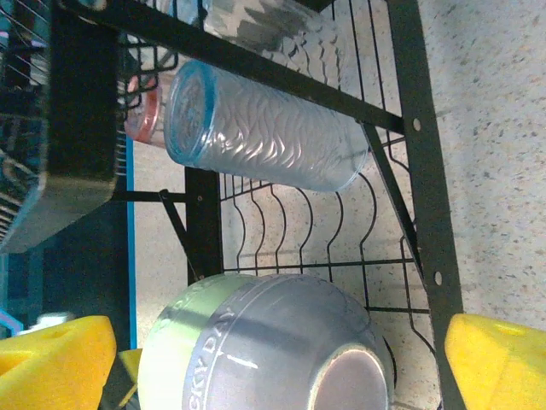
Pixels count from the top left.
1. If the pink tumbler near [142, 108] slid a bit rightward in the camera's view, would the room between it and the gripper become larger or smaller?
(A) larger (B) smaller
(B)
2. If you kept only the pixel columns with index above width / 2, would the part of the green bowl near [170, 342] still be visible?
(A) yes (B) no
(B)
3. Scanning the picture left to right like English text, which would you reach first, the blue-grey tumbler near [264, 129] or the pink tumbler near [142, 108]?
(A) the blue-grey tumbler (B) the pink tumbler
(B)
